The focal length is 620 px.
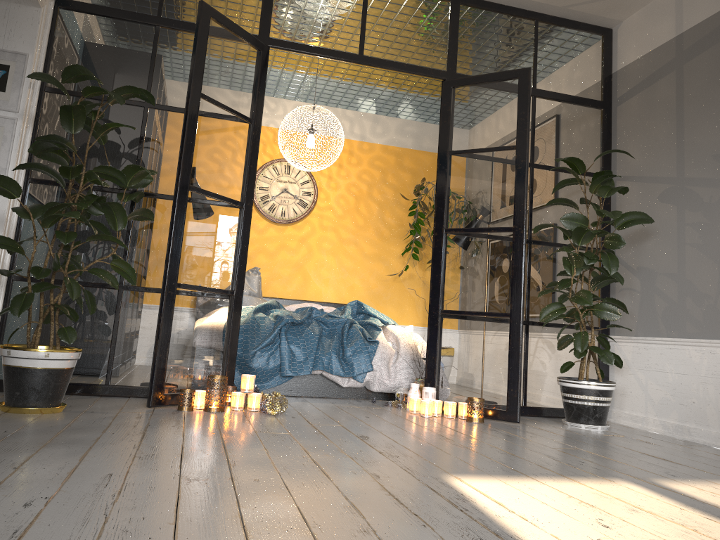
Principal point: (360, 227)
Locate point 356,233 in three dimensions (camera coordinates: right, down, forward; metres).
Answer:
(-0.04, 0.06, 6.93)

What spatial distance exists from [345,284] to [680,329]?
3635 mm

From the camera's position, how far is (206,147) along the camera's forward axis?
12.0 feet

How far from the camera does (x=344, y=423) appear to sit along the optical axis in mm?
3292

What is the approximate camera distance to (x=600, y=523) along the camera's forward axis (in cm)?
176

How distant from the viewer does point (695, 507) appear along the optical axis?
6.70 ft

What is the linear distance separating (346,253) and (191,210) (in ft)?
11.3

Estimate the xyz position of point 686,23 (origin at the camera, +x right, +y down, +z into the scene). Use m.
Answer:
(2.17, -1.36, 4.14)

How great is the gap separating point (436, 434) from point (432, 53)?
8.73 ft

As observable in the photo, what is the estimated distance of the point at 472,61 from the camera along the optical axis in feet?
15.0

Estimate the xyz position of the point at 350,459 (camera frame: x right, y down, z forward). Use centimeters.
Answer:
(-4, 88, 236)

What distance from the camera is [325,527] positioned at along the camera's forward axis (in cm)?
154

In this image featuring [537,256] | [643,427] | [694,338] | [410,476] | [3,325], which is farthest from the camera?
[537,256]

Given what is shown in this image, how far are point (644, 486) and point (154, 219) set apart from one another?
2955 mm

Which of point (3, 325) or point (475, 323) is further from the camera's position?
point (475, 323)

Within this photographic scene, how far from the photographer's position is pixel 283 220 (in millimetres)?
6691

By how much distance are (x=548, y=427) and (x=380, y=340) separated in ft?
4.38

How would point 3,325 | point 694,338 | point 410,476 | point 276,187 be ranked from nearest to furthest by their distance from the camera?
point 410,476, point 3,325, point 694,338, point 276,187

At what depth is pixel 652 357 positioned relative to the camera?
4.08 metres

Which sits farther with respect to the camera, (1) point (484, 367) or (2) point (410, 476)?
(1) point (484, 367)

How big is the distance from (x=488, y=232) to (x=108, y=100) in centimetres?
243

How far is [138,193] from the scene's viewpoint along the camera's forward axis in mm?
3564
